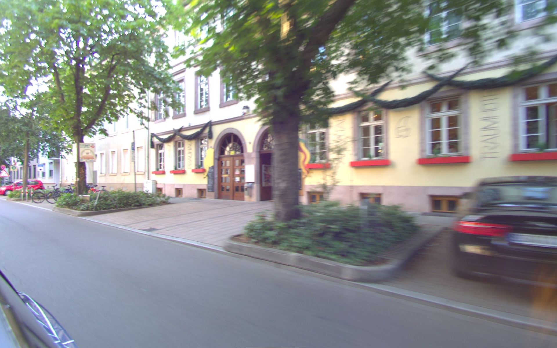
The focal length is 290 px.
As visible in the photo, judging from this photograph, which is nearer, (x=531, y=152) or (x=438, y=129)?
(x=531, y=152)

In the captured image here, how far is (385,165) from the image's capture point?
10.4 metres

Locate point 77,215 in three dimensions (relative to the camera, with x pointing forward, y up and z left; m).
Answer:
(11.62, -1.68, 7.91)

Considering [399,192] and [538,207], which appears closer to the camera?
[538,207]

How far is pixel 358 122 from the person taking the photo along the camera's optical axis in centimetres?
1113

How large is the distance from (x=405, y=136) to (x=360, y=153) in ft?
5.77

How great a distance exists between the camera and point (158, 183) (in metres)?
20.5

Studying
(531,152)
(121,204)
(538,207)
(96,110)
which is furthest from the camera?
(96,110)

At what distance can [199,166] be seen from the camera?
682 inches

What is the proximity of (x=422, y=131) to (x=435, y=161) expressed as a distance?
1092 mm

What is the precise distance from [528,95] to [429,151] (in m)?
2.95

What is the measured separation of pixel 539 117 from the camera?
7.90 m

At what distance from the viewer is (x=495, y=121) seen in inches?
330

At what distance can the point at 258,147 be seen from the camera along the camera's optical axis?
14.6m

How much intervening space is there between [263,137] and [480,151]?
899cm

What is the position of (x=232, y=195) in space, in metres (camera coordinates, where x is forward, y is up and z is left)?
(15.93, -1.17, 2.30)

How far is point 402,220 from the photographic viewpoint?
610 centimetres

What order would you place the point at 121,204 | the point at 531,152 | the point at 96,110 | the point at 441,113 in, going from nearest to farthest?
the point at 531,152, the point at 441,113, the point at 121,204, the point at 96,110

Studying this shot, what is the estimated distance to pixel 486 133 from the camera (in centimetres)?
851

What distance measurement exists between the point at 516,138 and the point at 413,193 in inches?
122

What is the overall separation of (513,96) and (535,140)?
1.32m

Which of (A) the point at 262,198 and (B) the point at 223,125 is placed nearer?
(A) the point at 262,198

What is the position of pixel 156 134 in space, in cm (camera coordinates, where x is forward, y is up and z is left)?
(2070, 267, 839)
